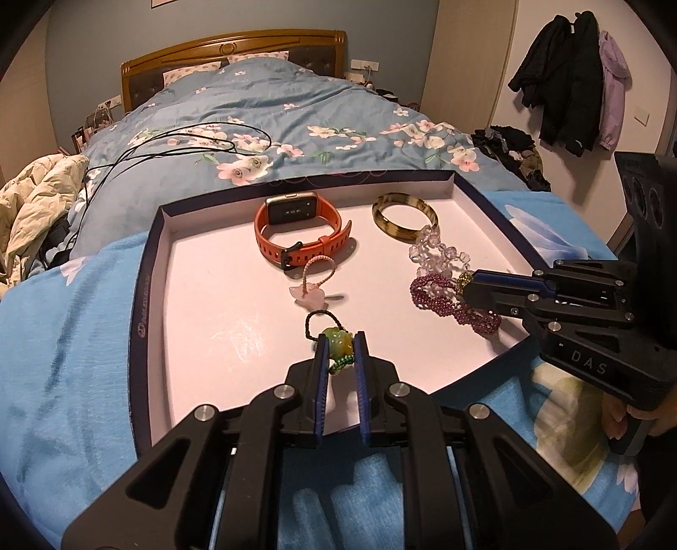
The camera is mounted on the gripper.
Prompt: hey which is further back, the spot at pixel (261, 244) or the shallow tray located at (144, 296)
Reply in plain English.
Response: I think the spot at pixel (261, 244).

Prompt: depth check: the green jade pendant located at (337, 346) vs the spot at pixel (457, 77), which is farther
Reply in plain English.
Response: The spot at pixel (457, 77) is deeper.

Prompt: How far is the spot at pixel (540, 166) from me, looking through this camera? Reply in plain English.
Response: I'd estimate 115.0 cm.

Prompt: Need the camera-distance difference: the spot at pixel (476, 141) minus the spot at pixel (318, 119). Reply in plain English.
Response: It's 56.2 cm farther away.

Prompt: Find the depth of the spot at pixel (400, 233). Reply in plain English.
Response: About 20.8 cm.

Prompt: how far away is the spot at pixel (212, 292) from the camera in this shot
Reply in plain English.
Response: Close to 16.1 cm.

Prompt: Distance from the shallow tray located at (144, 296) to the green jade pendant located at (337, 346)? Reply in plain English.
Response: Estimated: 12.0 cm.

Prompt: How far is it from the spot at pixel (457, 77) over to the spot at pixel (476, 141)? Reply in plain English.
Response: Roughly 81.3 cm.

